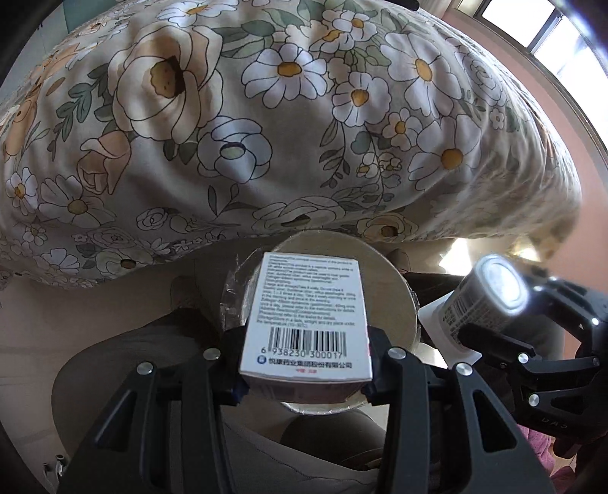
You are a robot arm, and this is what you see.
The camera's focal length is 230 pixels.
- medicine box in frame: Yes
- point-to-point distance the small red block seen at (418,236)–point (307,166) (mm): Not found
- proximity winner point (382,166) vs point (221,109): point (221,109)
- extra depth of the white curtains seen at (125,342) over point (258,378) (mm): No white curtains in this image
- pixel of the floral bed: (266,133)
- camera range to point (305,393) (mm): 71
